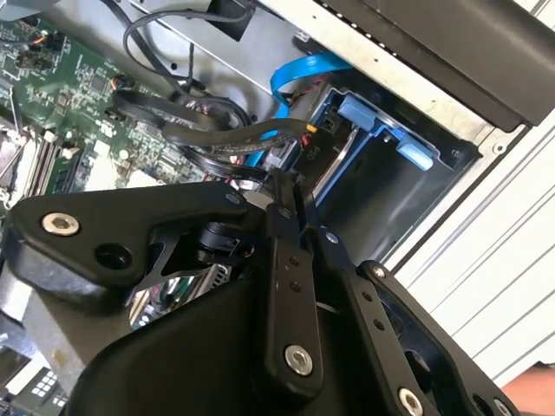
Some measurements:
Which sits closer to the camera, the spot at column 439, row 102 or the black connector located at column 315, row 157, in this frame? Should be the spot at column 439, row 102.
